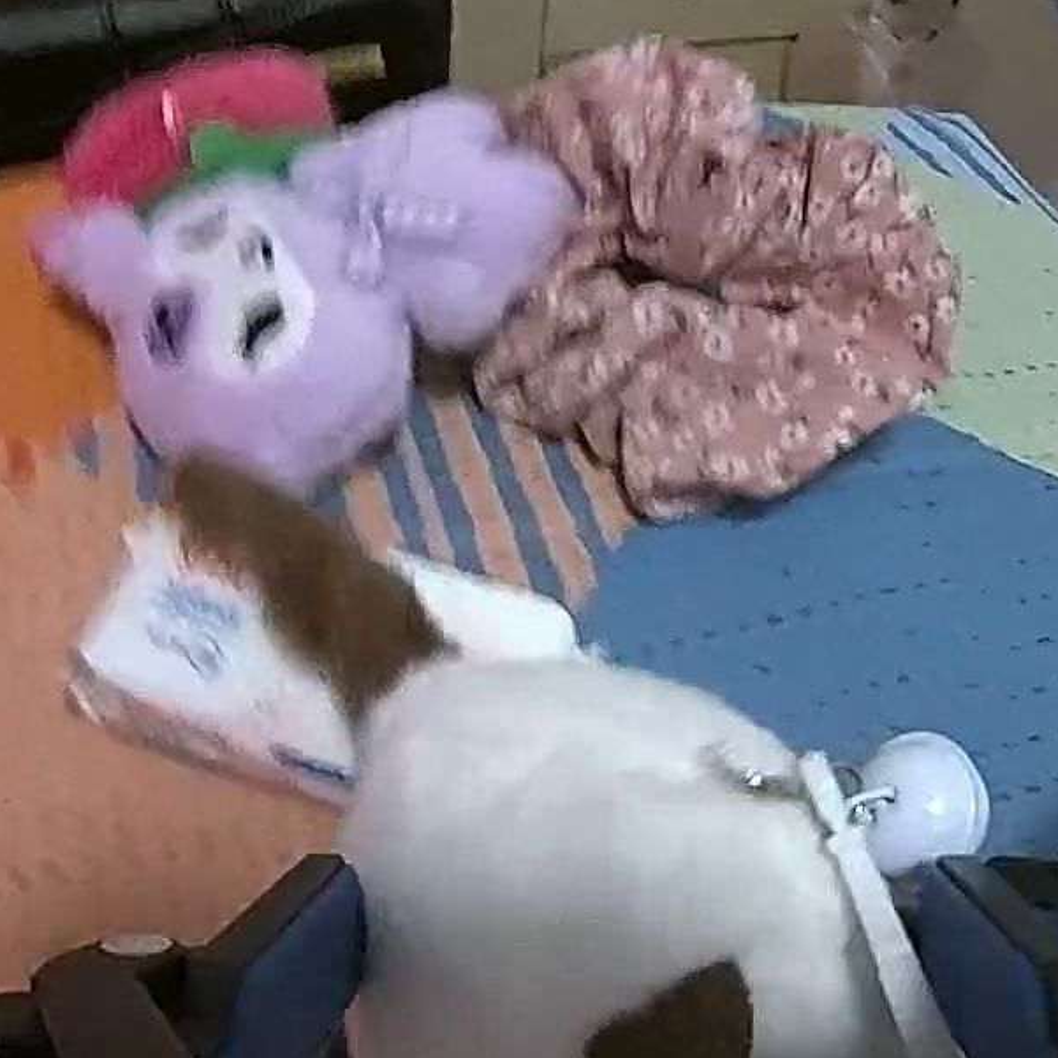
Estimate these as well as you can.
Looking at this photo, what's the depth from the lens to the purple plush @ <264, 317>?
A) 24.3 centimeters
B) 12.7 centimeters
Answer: A) 24.3 centimeters
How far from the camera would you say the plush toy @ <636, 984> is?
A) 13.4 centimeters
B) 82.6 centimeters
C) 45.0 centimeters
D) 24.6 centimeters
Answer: A) 13.4 centimeters
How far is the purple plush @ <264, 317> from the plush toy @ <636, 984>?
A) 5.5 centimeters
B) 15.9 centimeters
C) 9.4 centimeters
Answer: B) 15.9 centimeters
